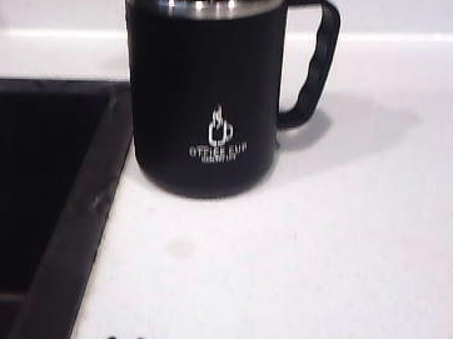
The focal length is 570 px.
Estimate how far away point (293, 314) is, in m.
0.245
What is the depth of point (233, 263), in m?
0.273
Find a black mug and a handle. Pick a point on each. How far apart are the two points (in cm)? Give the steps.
Black mug: pixel (207, 18), depth ~ 25.9 cm
Handle: pixel (309, 95), depth ~ 33.5 cm
Gap across the image ~ 7.0 cm
Depth gap = 33.5 - 25.9 = 7.6 cm
Straight-line distance = sqrt(gap across the image**2 + depth gap**2) = sqrt(7.0**2 + 7.6**2) = 10.3 cm
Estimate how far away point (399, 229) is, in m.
0.291
